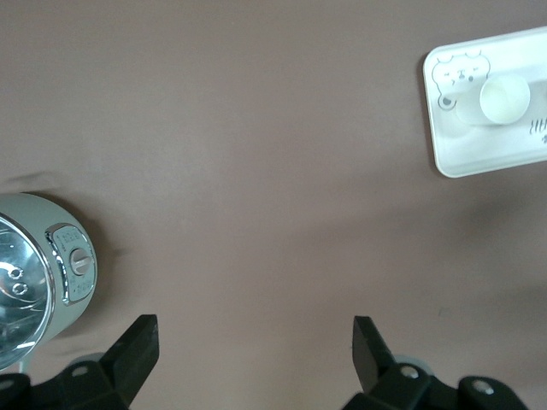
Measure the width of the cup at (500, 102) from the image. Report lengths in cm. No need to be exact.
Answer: 7 cm
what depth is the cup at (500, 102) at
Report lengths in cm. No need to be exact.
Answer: 50 cm
